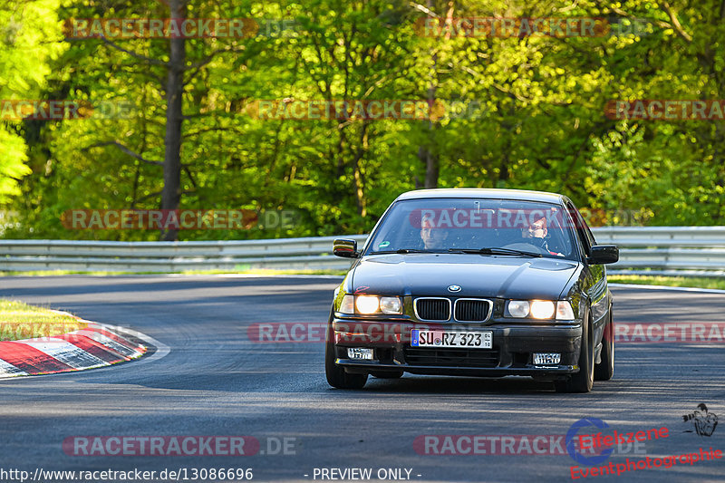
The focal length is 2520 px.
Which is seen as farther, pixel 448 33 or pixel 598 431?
pixel 448 33

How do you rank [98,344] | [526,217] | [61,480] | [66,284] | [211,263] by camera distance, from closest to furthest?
[61,480] < [526,217] < [98,344] < [66,284] < [211,263]

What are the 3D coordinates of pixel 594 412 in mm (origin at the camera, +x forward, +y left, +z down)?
(16375, -1504, 1112)

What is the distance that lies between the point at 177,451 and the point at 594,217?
44760mm

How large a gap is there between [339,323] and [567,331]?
1.69m

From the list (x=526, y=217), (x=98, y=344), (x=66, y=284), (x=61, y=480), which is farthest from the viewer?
(x=66, y=284)

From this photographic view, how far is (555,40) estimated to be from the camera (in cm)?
6737

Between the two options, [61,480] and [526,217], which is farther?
[526,217]

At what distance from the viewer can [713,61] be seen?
63.4 meters

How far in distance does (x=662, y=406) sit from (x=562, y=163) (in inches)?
2179

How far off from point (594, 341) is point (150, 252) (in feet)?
132

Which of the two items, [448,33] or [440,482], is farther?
[448,33]

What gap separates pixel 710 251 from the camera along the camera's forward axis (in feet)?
146

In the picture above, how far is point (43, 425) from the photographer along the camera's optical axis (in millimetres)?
14859

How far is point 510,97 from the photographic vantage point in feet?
222

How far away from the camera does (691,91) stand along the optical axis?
63.3m

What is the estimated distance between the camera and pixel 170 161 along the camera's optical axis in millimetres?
76187

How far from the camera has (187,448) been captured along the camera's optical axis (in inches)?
530

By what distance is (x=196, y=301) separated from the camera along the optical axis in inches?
1497

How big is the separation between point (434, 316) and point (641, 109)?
49.4 meters

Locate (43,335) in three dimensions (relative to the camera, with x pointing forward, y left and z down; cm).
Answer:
(2408, 304, 90)

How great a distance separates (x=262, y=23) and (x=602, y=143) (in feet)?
42.4

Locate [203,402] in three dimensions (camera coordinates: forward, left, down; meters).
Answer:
(17.12, 1.08, 1.10)
